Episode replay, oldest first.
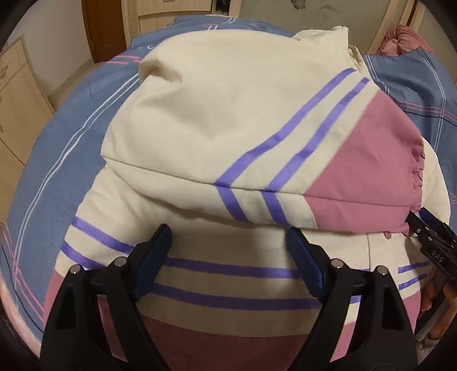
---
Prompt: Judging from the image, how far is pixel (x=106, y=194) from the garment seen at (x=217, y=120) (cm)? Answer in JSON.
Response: {"estimate_cm": 9.0}

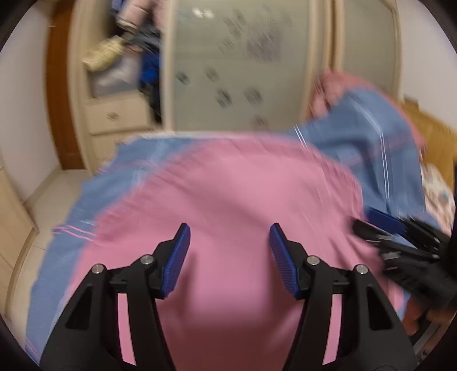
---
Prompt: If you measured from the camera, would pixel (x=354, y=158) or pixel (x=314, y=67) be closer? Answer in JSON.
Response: {"estimate": "pixel (x=354, y=158)"}

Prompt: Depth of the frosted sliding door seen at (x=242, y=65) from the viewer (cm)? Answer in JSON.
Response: {"estimate_cm": 75.7}

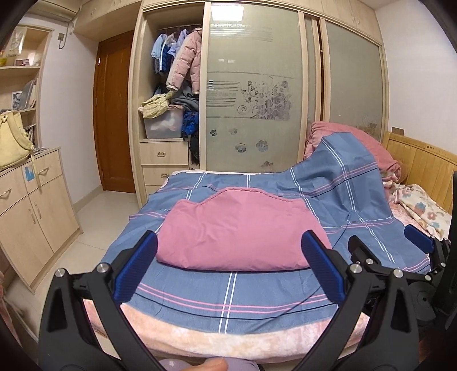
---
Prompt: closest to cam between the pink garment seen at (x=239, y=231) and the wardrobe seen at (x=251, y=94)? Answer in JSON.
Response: {"estimate": "pink garment"}

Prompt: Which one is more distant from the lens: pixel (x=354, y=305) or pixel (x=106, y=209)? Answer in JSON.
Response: {"estimate": "pixel (x=106, y=209)"}

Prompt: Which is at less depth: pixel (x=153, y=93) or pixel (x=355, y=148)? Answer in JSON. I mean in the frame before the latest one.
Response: {"estimate": "pixel (x=355, y=148)"}

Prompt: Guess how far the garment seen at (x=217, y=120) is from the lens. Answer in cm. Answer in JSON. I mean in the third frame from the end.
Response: {"estimate_cm": 10.6}

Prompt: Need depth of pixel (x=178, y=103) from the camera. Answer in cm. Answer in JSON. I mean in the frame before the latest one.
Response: {"estimate_cm": 82.2}

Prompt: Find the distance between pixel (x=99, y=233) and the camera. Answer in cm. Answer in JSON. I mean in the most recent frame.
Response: {"estimate_cm": 122.3}

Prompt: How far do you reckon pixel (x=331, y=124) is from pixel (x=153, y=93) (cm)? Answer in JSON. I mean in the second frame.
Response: {"estimate_cm": 88.0}

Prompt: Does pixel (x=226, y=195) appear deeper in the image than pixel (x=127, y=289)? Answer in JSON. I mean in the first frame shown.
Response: {"estimate": true}

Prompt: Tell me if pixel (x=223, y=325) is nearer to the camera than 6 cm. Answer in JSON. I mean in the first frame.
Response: {"estimate": false}

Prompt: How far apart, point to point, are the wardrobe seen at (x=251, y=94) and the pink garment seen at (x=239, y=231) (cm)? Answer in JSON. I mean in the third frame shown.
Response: {"estimate_cm": 104.4}

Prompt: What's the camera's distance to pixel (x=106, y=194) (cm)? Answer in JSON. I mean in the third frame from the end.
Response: {"estimate_cm": 9.9}

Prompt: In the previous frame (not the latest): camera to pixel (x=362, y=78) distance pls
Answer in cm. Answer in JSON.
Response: {"estimate_cm": 82.0}

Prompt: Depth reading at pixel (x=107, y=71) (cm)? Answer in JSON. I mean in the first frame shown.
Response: {"estimate_cm": 19.5}

